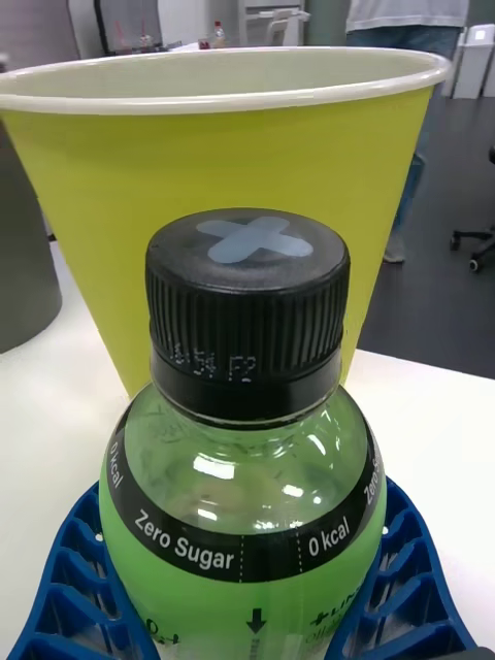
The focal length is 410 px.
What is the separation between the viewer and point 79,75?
234mm

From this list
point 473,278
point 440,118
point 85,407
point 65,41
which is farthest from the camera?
point 440,118

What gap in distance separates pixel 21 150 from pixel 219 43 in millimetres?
3070

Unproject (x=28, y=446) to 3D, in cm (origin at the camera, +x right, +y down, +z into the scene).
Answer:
(-16.1, 8.5, 30.2)

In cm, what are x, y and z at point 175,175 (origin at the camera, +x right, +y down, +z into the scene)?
(-2.2, -5.3, 13.5)

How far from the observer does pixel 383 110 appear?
0.13 metres

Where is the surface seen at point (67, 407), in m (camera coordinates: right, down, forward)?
(-0.144, 0.061, 0.330)

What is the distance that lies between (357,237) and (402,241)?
1894mm

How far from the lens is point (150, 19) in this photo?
232.4 centimetres

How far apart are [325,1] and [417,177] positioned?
3.12 m

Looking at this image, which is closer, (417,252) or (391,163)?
(391,163)

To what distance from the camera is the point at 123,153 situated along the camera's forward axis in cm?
13.2

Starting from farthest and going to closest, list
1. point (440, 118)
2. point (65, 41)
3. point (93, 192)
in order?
1. point (440, 118)
2. point (65, 41)
3. point (93, 192)

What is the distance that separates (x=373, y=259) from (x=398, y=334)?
4.456 feet

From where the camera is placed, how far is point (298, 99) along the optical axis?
0.375ft

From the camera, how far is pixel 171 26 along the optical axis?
10.129 feet

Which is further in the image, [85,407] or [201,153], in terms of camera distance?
[85,407]

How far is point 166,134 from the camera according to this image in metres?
0.12

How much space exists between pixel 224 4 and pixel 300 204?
448.8 cm

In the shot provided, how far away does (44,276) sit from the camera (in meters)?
0.40

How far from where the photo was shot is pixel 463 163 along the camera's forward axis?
2.95m

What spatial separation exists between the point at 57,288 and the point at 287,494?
16.41 inches

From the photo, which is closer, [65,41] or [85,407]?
[85,407]
